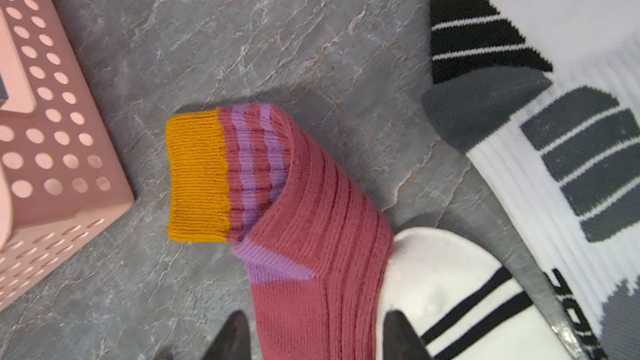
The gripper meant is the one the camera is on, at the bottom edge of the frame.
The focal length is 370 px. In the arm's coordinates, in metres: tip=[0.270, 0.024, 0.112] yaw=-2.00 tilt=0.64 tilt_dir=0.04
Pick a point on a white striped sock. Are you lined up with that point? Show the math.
White striped sock: pixel (479, 352)
Where the gripper would land if lowered straight down: (372, 256)
Error right in the picture: about 0.046 m
Error up in the picture: about -0.041 m
Picture right, in the arm's axes = (cos(yaw), sin(yaw)) = (cos(-2.00), sin(-2.00)) = (-0.416, -0.909)
Picture up, in the arm's axes = (-sin(yaw), cos(yaw)) = (0.909, -0.416)
Move = error right * picture right + error up * picture up = 0.046 * (-0.416, -0.909) + (-0.041) * (0.909, -0.416) = (-0.056, -0.025) m
Goal = tip + move = (0.270, 0.024) + (-0.056, -0.025) = (0.214, -0.001) m
Distance to move = sqrt((-0.056)^2 + (-0.025)^2) = 0.061 m
Lined up (within 0.02 m)? 0.061 >= 0.02, so no
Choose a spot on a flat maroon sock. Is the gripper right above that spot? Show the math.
Flat maroon sock: pixel (313, 239)
Where the gripper would land if lowered straight down: (372, 256)
Error right in the picture: about -0.027 m
Error up in the picture: about 0.007 m
Picture right, in the arm's axes = (cos(yaw), sin(yaw)) = (cos(-2.00), sin(-2.00)) = (-0.416, -0.909)
Picture up, in the arm's axes = (-sin(yaw), cos(yaw)) = (0.909, -0.416)
Move = error right * picture right + error up * picture up = -0.027 * (-0.416, -0.909) + 0.007 * (0.909, -0.416) = (0.018, 0.022) m
Goal = tip + move = (0.270, 0.024) + (0.018, 0.022) = (0.288, 0.046) m
Distance to move = sqrt(0.018^2 + 0.022^2) = 0.028 m
Lined up (within 0.02 m)? 0.028 >= 0.02, so no
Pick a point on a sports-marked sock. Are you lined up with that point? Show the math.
Sports-marked sock: pixel (582, 102)
Where the gripper would land if lowered straight down: (372, 256)
Error right in the picture: about 0.088 m
Error up in the picture: about 0.065 m
Picture right, in the arm's axes = (cos(yaw), sin(yaw)) = (cos(-2.00), sin(-2.00)) = (-0.416, -0.909)
Picture up, in the arm's axes = (-sin(yaw), cos(yaw)) = (0.909, -0.416)
Move = error right * picture right + error up * picture up = 0.088 * (-0.416, -0.909) + 0.065 * (0.909, -0.416) = (0.022, -0.107) m
Goal = tip + move = (0.270, 0.024) + (0.022, -0.107) = (0.292, -0.083) m
Distance to move = sqrt(0.022^2 + (-0.107)^2) = 0.109 m
Lined up (within 0.02 m)? 0.109 >= 0.02, so no
